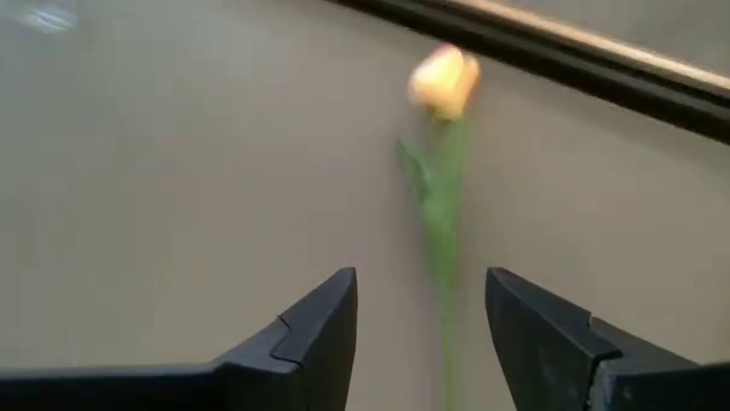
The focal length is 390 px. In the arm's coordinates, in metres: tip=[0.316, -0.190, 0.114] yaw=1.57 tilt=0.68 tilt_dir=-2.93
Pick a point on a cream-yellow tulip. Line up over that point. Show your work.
Cream-yellow tulip: at (446, 76)
Spot straight below the gripper: (446, 312)
Gap right in the image: about 0.006 m
Gap up in the image: about 0.133 m
Image right, in the arm's axes = (cos(yaw), sin(yaw)) = (cos(1.57), sin(1.57)) = (0.001, 1.000)
Image up, in the arm's axes = (-sin(yaw), cos(yaw)) = (-1.000, 0.001)
Move = gap right * image right + gap up * image up = 0.006 * (0.001, 1.000) + 0.133 * (-1.000, 0.001) = (-0.133, 0.006) m
Goal = tip + move = (0.316, -0.190) + (-0.133, 0.006) = (0.183, -0.184) m
Length of the move = sqrt((-0.133)^2 + 0.006^2) = 0.133 m
Lined up before moving (within 0.02 m)? 0.133 >= 0.02, so no
